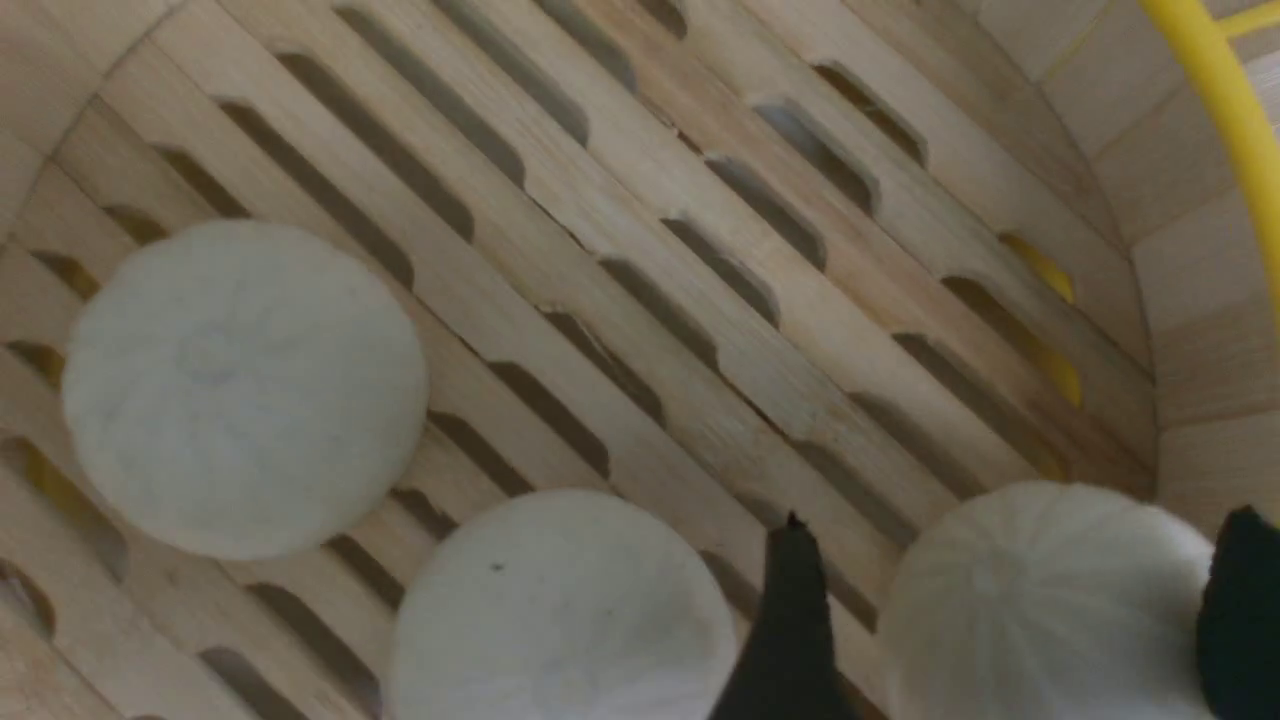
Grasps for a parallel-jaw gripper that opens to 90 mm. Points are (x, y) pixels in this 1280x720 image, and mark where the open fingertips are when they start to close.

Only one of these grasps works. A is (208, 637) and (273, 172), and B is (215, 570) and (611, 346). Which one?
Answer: A

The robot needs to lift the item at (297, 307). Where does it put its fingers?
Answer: [[174, 615], [368, 197]]

